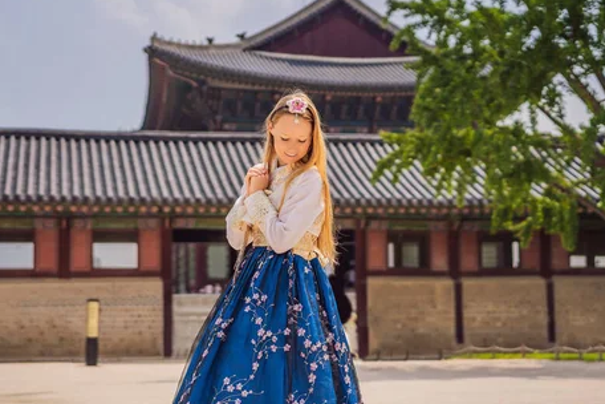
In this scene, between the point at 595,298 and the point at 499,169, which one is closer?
the point at 499,169

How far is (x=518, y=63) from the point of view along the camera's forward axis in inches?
561

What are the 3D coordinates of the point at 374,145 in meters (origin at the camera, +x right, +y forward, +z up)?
(1.66, 22.43, 1.29)

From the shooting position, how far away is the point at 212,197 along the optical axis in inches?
738

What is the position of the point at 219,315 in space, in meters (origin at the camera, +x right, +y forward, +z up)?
(-0.35, 4.10, -0.48)

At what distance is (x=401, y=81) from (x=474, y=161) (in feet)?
35.1

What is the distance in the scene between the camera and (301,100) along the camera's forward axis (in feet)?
14.1

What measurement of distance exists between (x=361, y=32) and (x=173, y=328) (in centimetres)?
1306

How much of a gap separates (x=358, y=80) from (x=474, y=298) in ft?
25.5

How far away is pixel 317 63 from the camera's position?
27.2 metres

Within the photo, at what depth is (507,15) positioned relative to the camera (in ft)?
47.6

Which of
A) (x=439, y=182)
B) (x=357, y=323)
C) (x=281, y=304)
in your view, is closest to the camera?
(x=281, y=304)

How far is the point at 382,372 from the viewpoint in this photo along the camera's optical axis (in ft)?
45.5

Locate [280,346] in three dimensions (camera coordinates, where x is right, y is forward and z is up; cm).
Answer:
(-9, 398, -59)

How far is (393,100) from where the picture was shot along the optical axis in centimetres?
2574

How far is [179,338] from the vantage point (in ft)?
62.8

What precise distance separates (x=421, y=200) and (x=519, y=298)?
304 centimetres

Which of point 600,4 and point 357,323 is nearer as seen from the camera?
point 600,4

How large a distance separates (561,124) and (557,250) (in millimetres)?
6123

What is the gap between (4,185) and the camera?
59.6 feet

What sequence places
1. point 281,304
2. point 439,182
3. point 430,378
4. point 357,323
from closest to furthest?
point 281,304 → point 430,378 → point 439,182 → point 357,323

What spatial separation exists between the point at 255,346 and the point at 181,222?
1534cm

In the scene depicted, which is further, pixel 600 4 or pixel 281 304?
pixel 600 4
